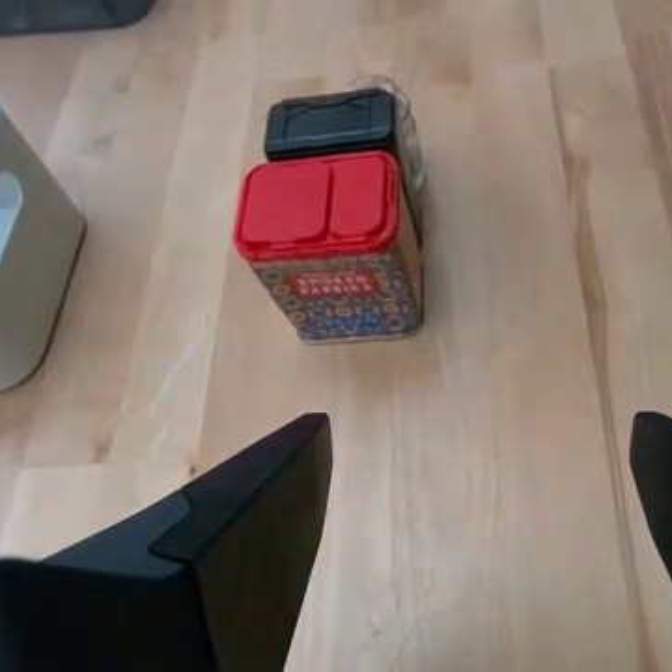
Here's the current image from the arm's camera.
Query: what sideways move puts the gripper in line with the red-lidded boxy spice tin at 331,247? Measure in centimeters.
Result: 4.5 centimeters left
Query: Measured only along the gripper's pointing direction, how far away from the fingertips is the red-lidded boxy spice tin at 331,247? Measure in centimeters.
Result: about 13.3 centimeters
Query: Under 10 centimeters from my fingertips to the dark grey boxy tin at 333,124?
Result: no
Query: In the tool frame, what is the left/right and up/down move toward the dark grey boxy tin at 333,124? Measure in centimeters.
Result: 4.8 centimeters left, then 5.5 centimeters up
